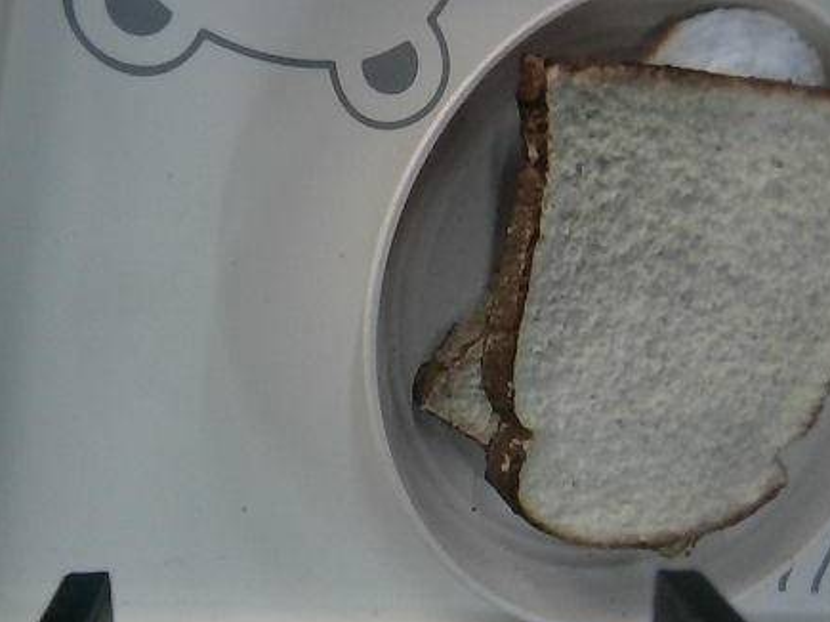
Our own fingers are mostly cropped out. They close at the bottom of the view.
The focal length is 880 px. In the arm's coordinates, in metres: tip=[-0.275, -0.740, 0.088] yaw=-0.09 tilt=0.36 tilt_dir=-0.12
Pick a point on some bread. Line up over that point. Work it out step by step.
Bread: pixel (655, 340)
Spot straight below the gripper: (240, 450)
Gap right in the picture ≈ 0.105 m
Gap up in the picture ≈ 0.029 m
Picture right, in the arm's axes = (cos(yaw), sin(yaw)) = (cos(-0.09), sin(-0.09)) = (0.996, -0.090)
Picture up, in the arm's axes = (-sin(yaw), cos(yaw)) = (0.090, 0.996)
Move = gap right × picture right + gap up × picture up = 0.105 × (0.996, -0.090) + 0.029 × (0.090, 0.996) = (0.107, 0.019) m
Target = tip + move = (-0.275, -0.740) + (0.107, 0.019) = (-0.168, -0.721) m
Distance to move = √(0.107² + 0.019²) = 0.109 m
Lined up before moving (within 0.02 m)? 0.109 ≥ 0.02, so no
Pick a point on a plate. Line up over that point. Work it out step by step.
Plate: pixel (439, 245)
Spot straight below the gripper: (240, 450)
Gap right in the picture ≈ 0.057 m
Gap up in the picture ≈ 0.054 m
Picture right, in the arm's axes = (cos(yaw), sin(yaw)) = (cos(-0.09), sin(-0.09)) = (0.996, -0.090)
Picture up, in the arm's axes = (-sin(yaw), cos(yaw)) = (0.090, 0.996)
Move = gap right × picture right + gap up × picture up = 0.057 × (0.996, -0.090) + 0.054 × (0.090, 0.996) = (0.062, 0.049) m
Target = tip + move = (-0.275, -0.740) + (0.062, 0.049) = (-0.213, -0.691) m
Distance to move = √(0.062² + 0.049²) = 0.079 m
Lined up before moving (within 0.02 m)? 0.079 ≥ 0.02, so no
